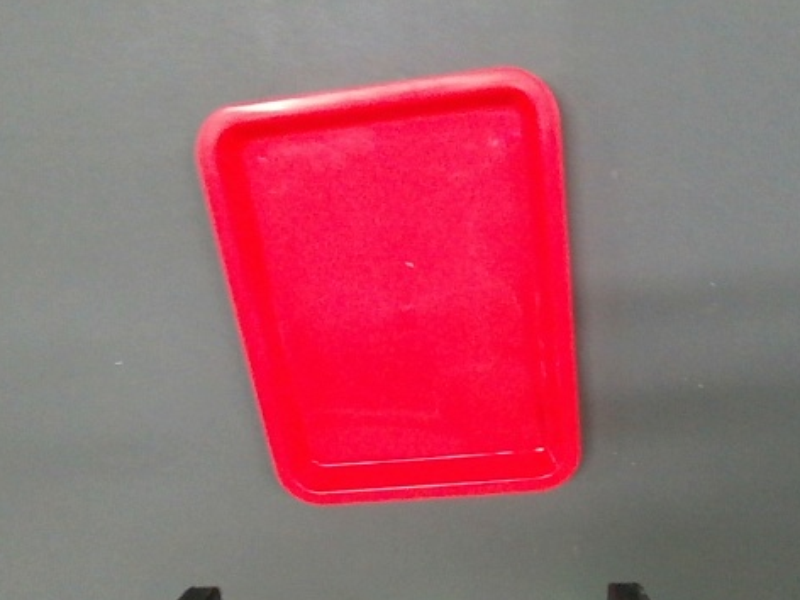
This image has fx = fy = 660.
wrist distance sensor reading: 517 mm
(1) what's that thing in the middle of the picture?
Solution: it's a red, shallow rectangular tray with rounded corners.
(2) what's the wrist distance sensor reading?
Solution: 517 mm
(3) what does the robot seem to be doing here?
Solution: it's probably lining up over a red tray, maybe to pick it up or place something in it.
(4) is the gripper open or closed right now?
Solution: open, fingers wide apart
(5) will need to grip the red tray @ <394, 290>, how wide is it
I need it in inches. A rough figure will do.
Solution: roughly 11 inches
